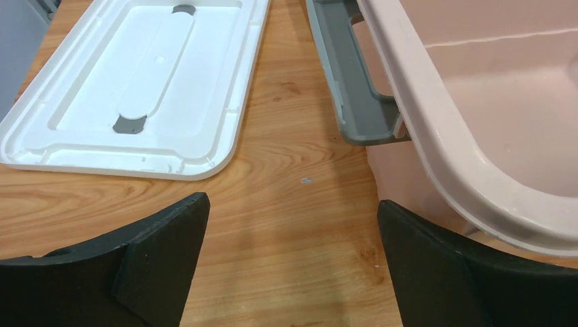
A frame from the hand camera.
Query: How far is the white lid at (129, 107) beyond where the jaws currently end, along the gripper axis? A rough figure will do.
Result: roughly 0.15 meters
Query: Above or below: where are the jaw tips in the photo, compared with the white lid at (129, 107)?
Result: below
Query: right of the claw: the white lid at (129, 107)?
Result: no
